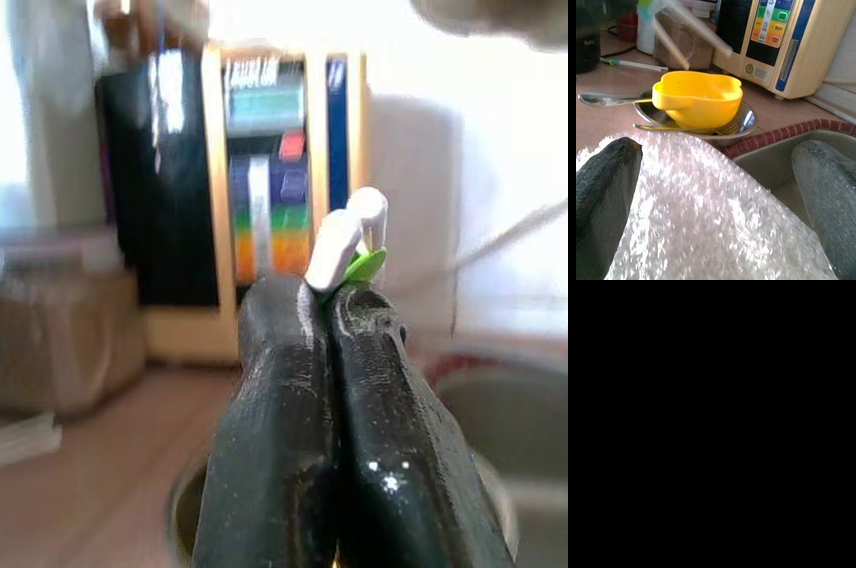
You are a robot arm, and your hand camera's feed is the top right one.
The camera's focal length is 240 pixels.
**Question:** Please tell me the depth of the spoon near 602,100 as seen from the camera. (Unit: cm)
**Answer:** 25.3 centimeters

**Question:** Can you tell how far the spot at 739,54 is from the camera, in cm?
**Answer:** 48.4 centimeters

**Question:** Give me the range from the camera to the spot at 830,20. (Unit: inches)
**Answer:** 15.4 inches

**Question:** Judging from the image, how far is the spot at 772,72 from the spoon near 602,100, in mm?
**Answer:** 308 millimeters

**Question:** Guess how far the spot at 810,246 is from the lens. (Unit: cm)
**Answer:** 14.4 centimeters

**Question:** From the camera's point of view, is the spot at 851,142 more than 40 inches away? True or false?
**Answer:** false

